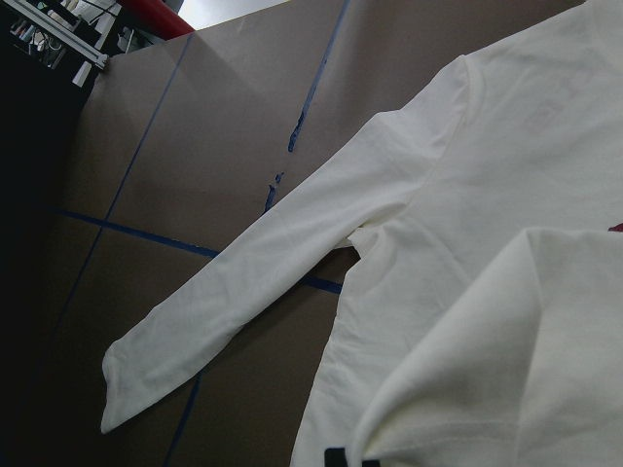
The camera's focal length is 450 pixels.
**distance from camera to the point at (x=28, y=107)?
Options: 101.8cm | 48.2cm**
101.8cm

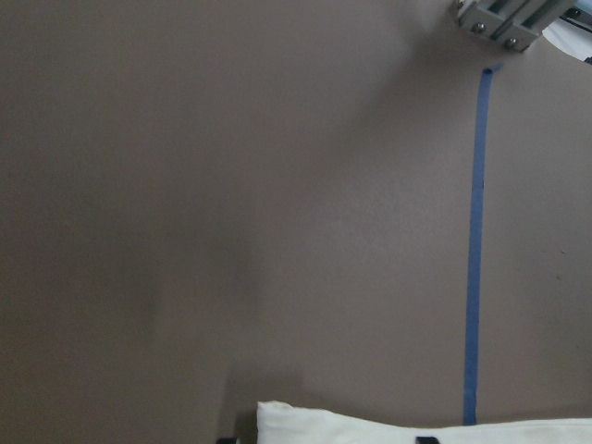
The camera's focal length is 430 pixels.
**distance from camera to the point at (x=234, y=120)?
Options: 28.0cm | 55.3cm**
28.0cm

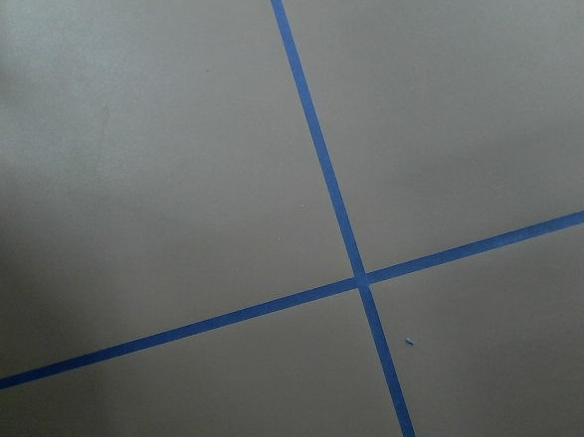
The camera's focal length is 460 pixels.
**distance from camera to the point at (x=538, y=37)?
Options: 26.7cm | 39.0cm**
39.0cm

